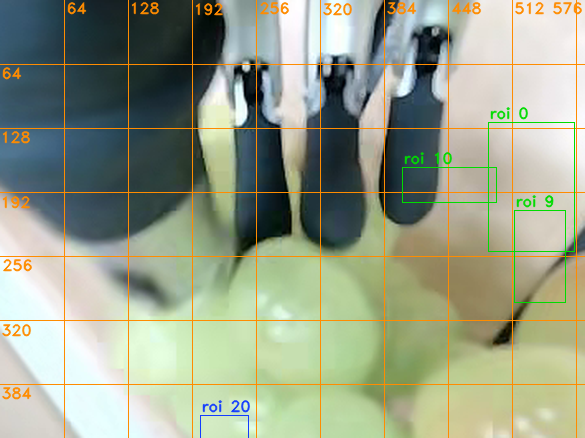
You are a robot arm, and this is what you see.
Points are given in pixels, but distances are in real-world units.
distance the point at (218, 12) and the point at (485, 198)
10.1 cm
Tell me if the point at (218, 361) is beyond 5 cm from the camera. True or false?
True
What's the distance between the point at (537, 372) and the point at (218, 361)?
6.2 cm
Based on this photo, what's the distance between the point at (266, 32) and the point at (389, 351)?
7.7 cm
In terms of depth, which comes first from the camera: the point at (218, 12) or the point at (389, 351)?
The point at (218, 12)
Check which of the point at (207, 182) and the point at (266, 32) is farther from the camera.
The point at (266, 32)
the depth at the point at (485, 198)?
14.1 cm
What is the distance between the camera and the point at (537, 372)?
8.6 cm
